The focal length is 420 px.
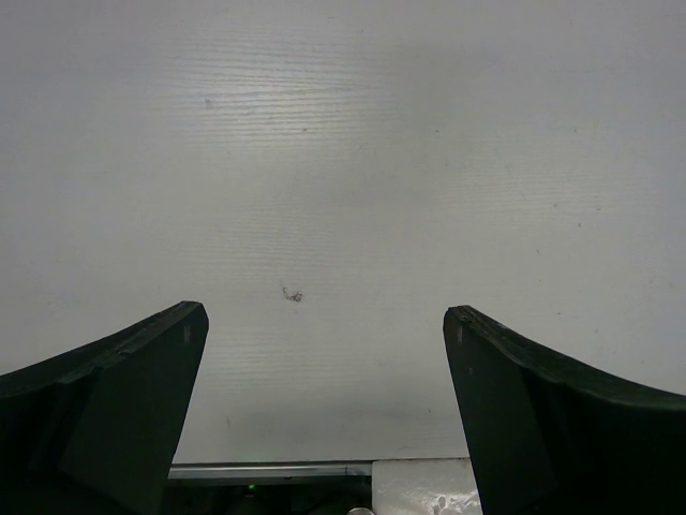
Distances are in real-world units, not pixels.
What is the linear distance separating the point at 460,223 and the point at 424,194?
36 millimetres

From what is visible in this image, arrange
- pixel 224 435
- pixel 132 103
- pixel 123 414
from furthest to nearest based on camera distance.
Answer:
pixel 224 435 → pixel 132 103 → pixel 123 414

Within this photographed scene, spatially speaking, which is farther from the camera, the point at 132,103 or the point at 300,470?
the point at 300,470

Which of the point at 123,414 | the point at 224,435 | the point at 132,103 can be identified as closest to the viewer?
the point at 123,414

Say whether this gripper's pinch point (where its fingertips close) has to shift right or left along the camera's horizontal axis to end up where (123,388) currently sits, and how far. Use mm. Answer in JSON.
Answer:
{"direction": "left", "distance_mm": 42}

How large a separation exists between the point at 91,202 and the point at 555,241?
1.192 ft

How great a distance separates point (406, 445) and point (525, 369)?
11.11 inches

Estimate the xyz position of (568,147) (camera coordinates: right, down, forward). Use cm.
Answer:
(18.0, -9.1, 32.5)

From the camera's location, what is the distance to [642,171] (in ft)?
1.077

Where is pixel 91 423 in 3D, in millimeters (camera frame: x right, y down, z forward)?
(-47, 30, 79)

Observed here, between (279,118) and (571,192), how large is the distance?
236 millimetres

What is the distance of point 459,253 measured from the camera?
0.329 m

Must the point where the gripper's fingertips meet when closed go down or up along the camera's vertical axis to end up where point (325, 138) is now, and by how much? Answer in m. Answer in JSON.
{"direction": "up", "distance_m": 0.113}

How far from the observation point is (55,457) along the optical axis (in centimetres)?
6.9

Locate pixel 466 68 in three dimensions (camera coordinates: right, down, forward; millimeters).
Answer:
(98, -150, 318)

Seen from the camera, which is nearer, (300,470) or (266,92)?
(266,92)

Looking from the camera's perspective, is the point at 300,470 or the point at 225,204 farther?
the point at 300,470

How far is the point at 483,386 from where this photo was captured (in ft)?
0.372

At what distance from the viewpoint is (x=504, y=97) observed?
321mm

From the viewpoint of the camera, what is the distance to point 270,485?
34.4cm

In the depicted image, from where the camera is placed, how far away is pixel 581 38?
31.9cm

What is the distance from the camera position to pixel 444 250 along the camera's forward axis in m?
0.329

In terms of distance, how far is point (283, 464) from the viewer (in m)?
0.342

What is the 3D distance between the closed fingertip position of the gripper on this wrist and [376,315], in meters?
0.187

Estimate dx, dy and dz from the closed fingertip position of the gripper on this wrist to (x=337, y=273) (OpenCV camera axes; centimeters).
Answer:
(0.5, -1.0, 17.8)

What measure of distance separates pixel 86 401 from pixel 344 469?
0.309 meters

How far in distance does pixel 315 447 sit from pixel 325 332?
97 millimetres
